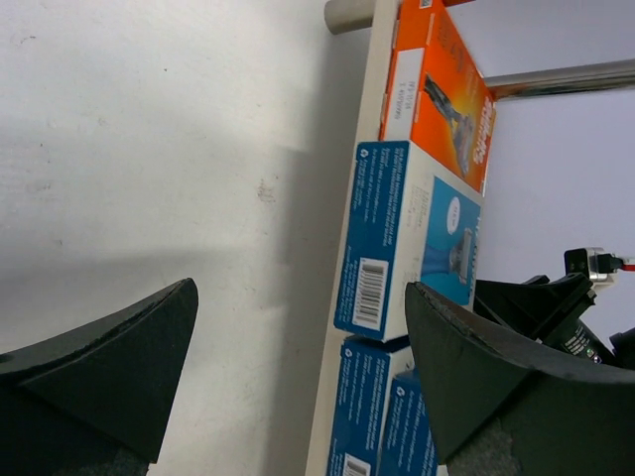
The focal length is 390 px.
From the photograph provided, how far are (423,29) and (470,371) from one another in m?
0.226

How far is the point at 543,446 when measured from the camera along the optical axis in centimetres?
6.2

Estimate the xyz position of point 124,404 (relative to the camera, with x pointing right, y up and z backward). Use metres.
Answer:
(-0.046, -0.039, -0.093)

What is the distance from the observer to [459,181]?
294 mm

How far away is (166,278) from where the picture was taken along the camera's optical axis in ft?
0.700

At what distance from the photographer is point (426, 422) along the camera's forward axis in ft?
0.705

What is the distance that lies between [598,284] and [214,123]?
1.527 ft

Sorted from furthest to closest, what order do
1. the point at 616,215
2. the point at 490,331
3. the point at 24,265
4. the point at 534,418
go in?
the point at 616,215 → the point at 24,265 → the point at 490,331 → the point at 534,418

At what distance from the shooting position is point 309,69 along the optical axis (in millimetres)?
291

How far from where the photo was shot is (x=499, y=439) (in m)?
0.074

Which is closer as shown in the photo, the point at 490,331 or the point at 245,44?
the point at 490,331

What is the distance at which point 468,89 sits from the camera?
0.314 meters

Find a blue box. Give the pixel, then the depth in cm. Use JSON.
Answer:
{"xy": [412, 239], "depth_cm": 23.0}

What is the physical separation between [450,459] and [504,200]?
2.616 feet

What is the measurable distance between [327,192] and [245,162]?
0.096 meters

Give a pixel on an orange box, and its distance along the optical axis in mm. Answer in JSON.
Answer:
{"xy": [442, 83], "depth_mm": 266}

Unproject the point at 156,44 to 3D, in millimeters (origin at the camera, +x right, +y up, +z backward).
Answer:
(-80, 99, -194)

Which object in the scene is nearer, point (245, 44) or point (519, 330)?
point (245, 44)

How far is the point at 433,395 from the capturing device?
0.115 m
